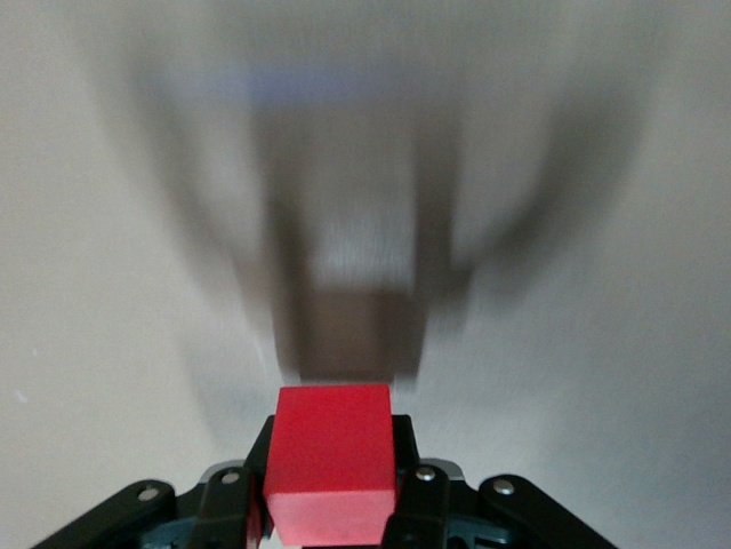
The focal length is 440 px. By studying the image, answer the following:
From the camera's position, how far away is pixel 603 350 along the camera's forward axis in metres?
0.153

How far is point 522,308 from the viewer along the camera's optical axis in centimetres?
14.5

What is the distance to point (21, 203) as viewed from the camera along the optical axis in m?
0.130

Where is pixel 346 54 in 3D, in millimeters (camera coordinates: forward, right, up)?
(105, -5, 53)

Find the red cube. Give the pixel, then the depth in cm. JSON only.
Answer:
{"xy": [331, 464], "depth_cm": 12.2}

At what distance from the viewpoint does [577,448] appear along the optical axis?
18.4cm

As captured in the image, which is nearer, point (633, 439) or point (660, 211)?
point (660, 211)

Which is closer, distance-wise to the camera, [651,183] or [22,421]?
[651,183]

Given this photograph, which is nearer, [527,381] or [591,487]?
[527,381]

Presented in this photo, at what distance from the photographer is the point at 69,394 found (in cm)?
17.8

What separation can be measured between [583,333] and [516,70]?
0.090m

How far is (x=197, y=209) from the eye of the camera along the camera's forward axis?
0.129m

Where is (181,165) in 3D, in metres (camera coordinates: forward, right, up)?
(0.122, -0.052, 0.031)

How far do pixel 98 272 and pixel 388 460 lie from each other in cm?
10.9

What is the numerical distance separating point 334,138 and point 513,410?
124 mm

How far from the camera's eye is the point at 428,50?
0.340 ft

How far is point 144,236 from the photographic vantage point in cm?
13.5
